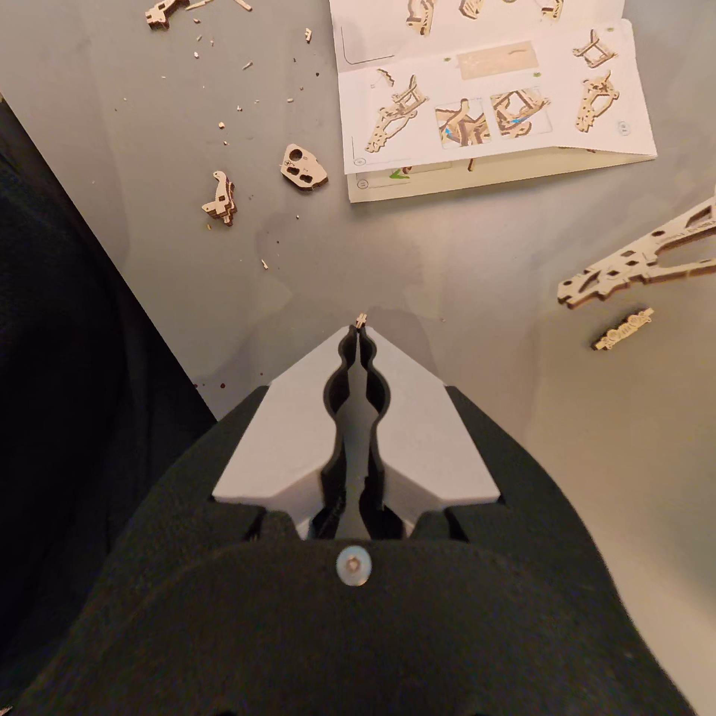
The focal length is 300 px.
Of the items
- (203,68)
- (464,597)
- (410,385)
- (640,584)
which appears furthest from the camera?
(203,68)

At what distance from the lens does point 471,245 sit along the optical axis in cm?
16.5

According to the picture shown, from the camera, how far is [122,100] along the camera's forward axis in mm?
204

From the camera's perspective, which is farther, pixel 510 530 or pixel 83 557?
pixel 83 557

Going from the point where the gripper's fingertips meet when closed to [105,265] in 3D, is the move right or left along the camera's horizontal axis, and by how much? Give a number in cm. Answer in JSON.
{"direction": "left", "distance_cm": 16.3}

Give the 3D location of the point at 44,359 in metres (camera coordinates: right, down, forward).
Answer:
(-0.159, 0.001, 0.152)

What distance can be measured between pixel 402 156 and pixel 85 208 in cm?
20.4

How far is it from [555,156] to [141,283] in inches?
9.87

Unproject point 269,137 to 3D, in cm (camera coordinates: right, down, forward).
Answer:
(-5.6, -13.8, 18.8)

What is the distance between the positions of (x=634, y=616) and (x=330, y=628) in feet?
0.573

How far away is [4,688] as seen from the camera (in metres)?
0.166

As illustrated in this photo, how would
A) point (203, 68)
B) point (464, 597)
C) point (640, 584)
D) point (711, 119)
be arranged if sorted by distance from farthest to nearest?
point (203, 68) → point (711, 119) → point (640, 584) → point (464, 597)

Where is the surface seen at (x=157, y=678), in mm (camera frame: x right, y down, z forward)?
(-26, 41, 38)

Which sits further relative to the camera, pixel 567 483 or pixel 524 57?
pixel 524 57

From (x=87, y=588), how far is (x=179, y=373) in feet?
0.417

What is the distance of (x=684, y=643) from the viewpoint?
131 mm

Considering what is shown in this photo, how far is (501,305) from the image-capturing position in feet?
0.522

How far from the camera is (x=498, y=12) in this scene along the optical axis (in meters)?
0.173

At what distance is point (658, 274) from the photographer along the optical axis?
12.3 centimetres

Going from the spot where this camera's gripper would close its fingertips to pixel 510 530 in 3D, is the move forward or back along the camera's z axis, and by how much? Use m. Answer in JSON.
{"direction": "back", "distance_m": 0.094}

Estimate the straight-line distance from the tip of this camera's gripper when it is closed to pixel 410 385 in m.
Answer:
0.064

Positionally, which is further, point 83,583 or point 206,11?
point 206,11

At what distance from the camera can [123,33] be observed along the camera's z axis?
0.211 m

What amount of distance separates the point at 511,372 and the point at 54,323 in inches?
9.53

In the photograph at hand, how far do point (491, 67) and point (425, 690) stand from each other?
25.3 centimetres

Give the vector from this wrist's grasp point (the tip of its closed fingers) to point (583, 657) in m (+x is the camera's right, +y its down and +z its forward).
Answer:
(0.030, 0.055, -0.112)

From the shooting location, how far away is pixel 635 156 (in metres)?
0.161
